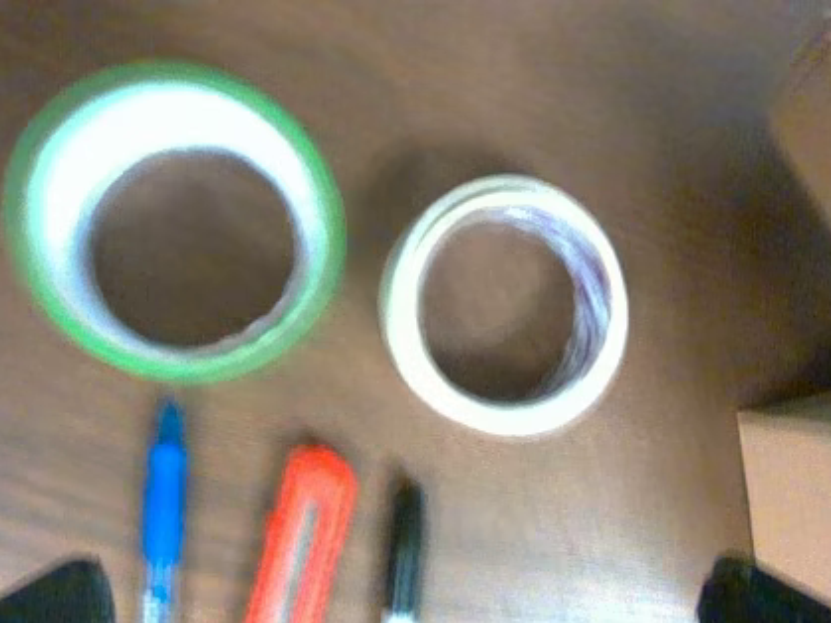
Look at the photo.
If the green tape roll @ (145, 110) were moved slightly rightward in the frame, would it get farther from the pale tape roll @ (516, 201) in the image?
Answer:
No.
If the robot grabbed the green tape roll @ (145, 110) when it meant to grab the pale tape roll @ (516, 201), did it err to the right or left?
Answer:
Left.
